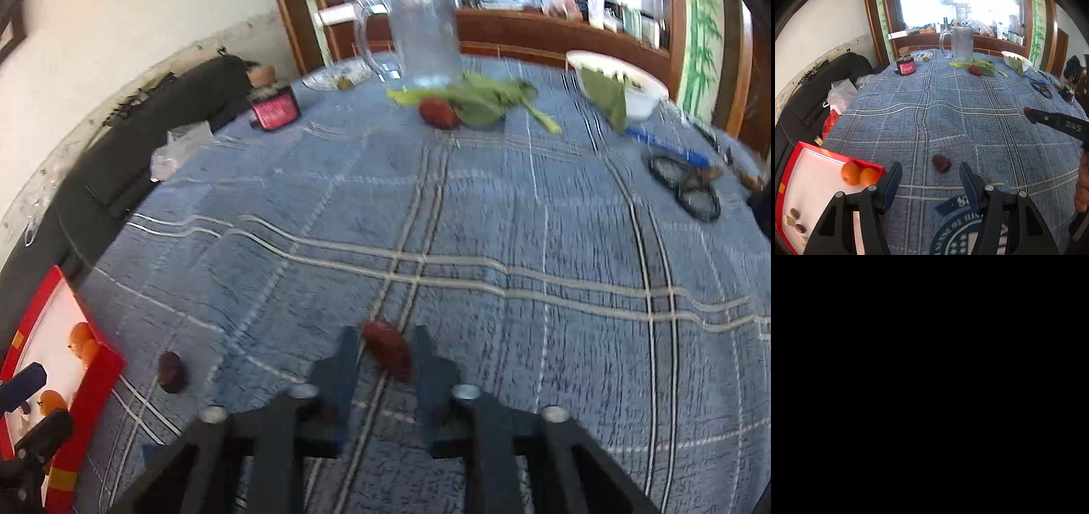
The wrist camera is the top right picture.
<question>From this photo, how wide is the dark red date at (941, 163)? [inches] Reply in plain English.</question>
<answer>It measures about 1.1 inches.</answer>
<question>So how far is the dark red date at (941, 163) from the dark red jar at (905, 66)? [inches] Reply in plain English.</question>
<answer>They're about 12.6 inches apart.</answer>
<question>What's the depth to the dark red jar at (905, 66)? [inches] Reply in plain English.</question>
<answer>13.1 inches or so.</answer>
